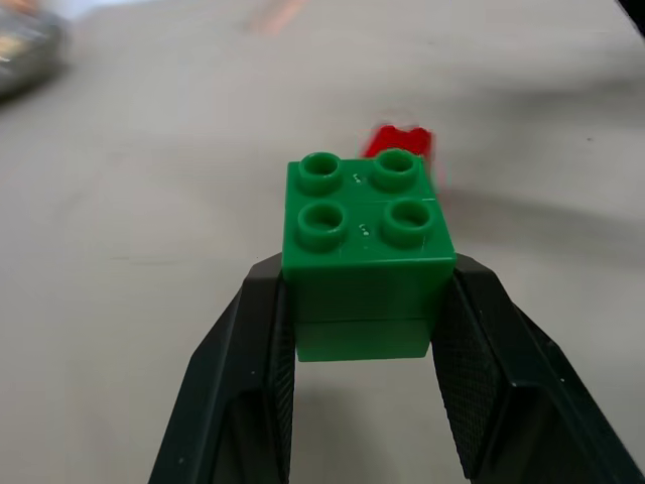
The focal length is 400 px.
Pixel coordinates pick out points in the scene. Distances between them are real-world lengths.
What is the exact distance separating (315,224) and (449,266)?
2.7 centimetres

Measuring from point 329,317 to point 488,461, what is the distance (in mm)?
38

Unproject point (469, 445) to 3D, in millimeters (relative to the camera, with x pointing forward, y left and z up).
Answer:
(68, -25, -35)

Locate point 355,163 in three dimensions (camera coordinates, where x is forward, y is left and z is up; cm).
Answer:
(9.3, -0.8, 1.9)

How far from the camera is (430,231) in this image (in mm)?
75

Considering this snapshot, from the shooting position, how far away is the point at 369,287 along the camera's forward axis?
3.04 inches

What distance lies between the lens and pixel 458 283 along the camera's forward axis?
0.074 metres

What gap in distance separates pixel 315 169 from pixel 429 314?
0.040 metres

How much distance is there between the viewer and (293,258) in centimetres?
7.5

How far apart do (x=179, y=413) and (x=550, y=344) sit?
2.31 inches

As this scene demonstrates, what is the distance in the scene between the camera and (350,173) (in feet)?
0.298

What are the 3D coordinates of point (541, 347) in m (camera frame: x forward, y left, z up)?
(0.062, -0.034, -0.016)

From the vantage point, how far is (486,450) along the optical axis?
0.210ft

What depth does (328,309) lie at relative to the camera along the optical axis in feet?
0.270

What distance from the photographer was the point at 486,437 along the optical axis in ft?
0.206

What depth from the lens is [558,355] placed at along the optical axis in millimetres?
62

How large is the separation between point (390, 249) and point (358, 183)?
0.82 inches
